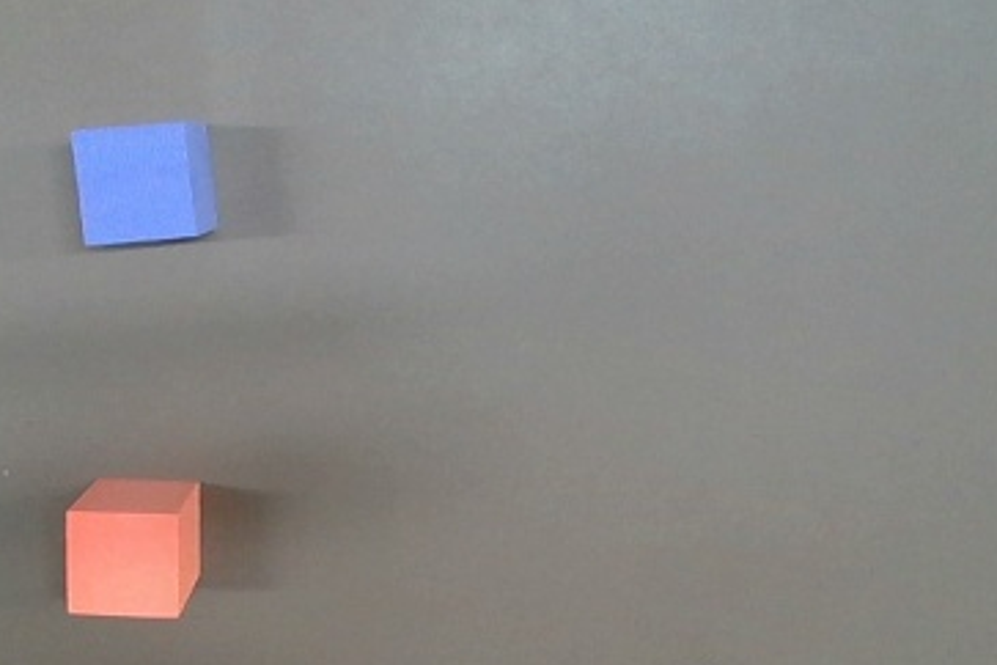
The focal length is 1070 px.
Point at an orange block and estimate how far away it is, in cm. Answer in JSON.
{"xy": [130, 528], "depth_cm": 58.0}
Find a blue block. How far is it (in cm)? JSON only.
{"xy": [144, 177], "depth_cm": 54.8}
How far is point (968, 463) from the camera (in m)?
0.635
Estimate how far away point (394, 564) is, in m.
0.645
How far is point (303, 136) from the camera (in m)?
0.604
